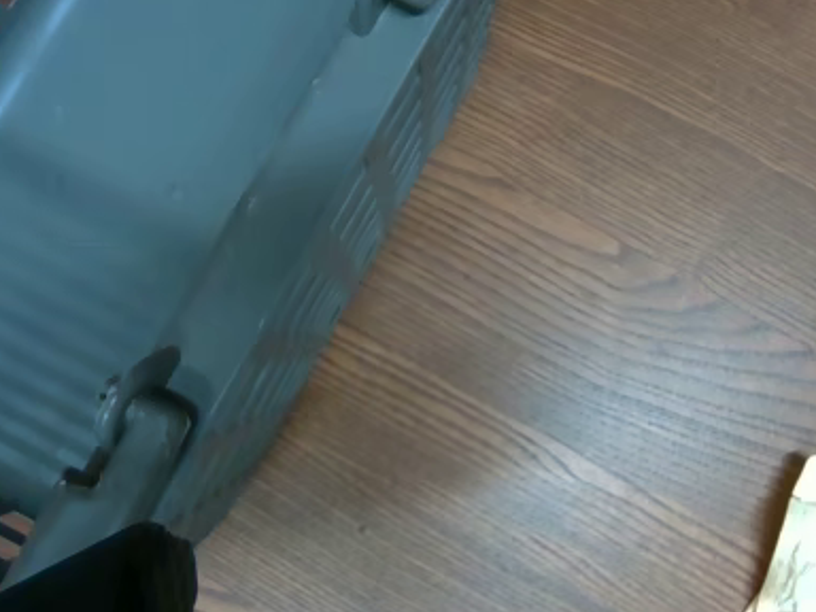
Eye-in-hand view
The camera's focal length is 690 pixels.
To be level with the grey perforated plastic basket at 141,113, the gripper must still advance 33 centimetres.
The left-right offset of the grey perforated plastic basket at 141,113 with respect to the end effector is 21 centimetres left.
